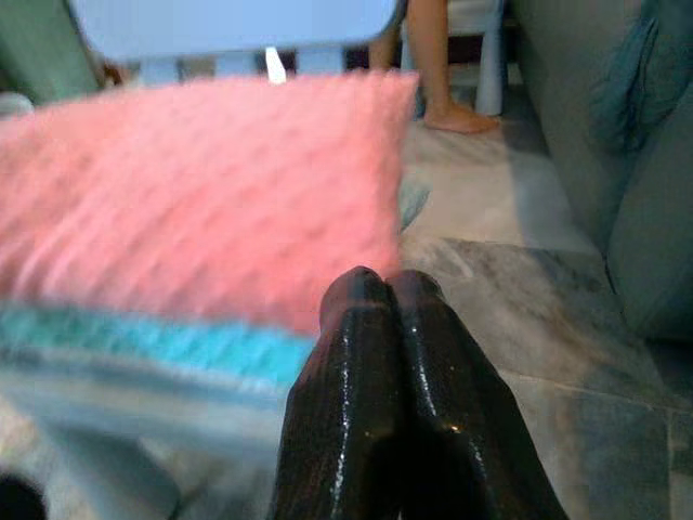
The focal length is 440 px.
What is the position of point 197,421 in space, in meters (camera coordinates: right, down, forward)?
(-0.110, 0.120, 0.316)

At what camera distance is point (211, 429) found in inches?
12.43

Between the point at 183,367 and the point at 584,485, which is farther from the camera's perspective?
the point at 584,485

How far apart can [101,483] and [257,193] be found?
0.41m

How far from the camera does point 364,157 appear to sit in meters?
0.26

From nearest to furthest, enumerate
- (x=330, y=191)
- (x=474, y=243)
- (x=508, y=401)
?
(x=508, y=401)
(x=330, y=191)
(x=474, y=243)

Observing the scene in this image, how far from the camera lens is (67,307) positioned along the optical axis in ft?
1.01

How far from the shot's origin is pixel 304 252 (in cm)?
23.8

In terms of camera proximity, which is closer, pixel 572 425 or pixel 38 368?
pixel 38 368

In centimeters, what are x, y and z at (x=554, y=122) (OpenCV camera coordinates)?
(38.7, -25.0, 84.0)

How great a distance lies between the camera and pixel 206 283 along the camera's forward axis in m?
0.25

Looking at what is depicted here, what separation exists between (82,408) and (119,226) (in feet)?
0.59

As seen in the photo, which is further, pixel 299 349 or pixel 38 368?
pixel 38 368

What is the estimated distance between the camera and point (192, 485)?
57.6 cm

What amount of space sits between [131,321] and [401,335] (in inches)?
11.16

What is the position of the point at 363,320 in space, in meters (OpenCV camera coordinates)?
(0.002, 0.010, 0.070)

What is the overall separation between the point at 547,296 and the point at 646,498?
0.33 meters

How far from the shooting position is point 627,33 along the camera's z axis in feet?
1.65

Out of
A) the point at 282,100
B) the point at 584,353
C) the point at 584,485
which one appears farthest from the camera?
the point at 584,353

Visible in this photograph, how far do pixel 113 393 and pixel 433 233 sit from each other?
71.1 centimetres

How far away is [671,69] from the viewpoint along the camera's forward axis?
47.9 cm

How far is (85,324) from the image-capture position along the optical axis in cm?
32.0

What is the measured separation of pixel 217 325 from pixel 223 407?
74 mm
